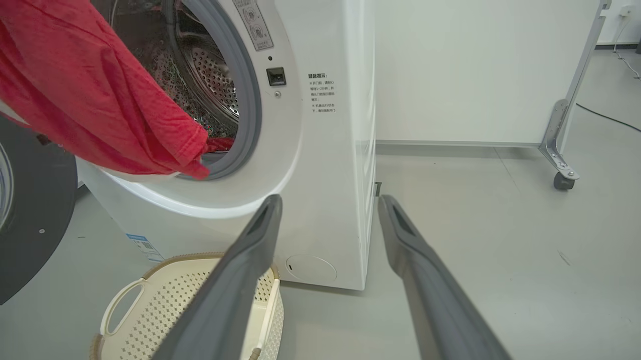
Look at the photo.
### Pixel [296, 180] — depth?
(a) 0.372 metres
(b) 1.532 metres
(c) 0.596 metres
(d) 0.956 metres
a

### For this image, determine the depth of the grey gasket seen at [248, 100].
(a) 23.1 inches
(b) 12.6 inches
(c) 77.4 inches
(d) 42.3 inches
b

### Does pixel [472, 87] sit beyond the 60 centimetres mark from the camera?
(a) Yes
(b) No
a

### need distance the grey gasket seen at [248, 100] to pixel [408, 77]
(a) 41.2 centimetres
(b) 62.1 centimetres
b

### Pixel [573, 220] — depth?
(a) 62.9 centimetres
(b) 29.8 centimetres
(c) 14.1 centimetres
a

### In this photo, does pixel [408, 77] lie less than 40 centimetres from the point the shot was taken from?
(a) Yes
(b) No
b

